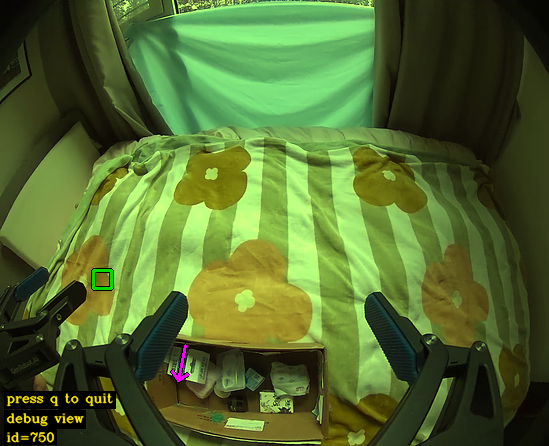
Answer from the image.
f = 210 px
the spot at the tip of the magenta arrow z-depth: 28.6 centimetres
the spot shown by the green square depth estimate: 35.7 centimetres
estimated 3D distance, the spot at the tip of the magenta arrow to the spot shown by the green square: 28.2 centimetres
